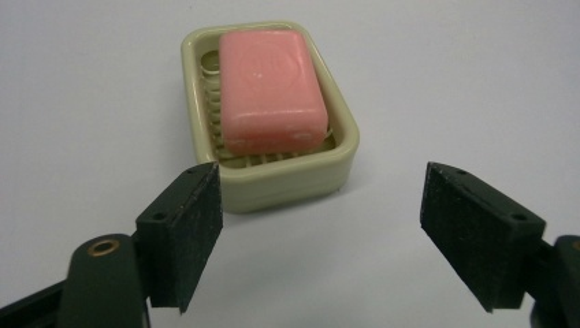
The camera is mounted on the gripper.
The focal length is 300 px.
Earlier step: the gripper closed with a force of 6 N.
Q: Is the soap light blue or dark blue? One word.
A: Pink
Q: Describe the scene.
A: A pink bar of soap rests in a pale, ridged dish on a plain light surface. Dark gripper fingers reach in from the lower left and lower right.
Q: Need the farther of the soap dish at (292, 183) and point (487, 175) from the camera.
A: Farther: point (487, 175)
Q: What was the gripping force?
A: The gripping force was 6 N.
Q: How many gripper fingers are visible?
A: There are two gripper fingers visible.
